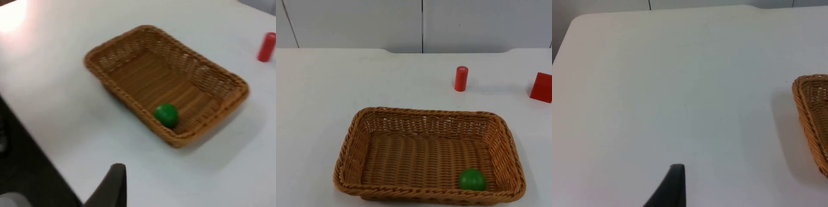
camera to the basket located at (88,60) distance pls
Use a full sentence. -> The basket located at (88,60) lies at roughly 52.4 centimeters from the camera.
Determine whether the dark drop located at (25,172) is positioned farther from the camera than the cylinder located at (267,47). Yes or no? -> Yes.
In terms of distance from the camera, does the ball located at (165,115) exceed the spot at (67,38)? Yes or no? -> No.
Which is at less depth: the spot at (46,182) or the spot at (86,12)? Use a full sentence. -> Weighing the spot at (46,182) against the spot at (86,12) for camera distance, the nearer is the spot at (86,12).
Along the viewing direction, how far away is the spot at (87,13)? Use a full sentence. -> Measured from the camera, the spot at (87,13) is 76.9 centimeters away.
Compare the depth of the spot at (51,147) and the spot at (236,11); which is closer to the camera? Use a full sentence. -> Weighing the spot at (51,147) against the spot at (236,11) for camera distance, the nearer is the spot at (51,147).
